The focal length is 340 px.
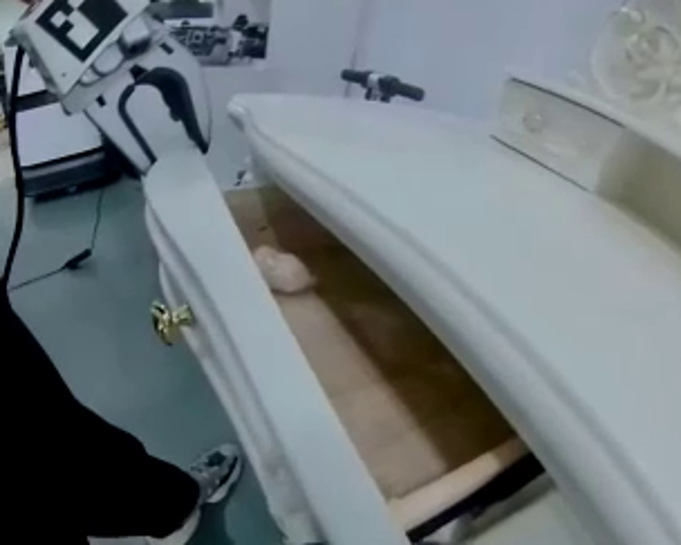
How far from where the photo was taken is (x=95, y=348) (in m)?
0.997

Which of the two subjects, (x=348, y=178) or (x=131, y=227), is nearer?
(x=348, y=178)

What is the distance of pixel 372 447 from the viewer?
201 millimetres

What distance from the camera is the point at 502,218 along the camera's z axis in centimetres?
19.2

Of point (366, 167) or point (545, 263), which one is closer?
point (545, 263)

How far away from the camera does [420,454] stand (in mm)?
199

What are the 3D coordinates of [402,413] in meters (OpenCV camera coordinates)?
(0.045, 0.101, 0.226)

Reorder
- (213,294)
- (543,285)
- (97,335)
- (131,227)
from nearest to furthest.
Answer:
(543,285) < (213,294) < (97,335) < (131,227)

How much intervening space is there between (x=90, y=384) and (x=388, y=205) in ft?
3.701

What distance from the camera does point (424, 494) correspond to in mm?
110

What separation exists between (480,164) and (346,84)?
0.858m

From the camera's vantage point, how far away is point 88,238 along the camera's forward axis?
4.893ft

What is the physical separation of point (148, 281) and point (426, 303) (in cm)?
137.8

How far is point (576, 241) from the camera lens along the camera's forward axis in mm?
192

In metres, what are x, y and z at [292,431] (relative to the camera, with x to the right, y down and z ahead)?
(-0.018, 0.054, 0.108)

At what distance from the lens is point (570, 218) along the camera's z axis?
22.7 cm

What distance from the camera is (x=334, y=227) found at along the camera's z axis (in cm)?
19.4

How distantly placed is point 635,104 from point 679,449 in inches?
18.08

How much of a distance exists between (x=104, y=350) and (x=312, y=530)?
120.2 centimetres

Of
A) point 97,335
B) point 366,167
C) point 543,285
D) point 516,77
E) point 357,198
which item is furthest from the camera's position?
point 97,335

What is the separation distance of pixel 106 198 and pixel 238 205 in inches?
78.01

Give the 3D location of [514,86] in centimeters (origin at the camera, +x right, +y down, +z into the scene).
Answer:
(20.3, -24.0, 38.5)

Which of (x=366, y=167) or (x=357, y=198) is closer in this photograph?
(x=357, y=198)
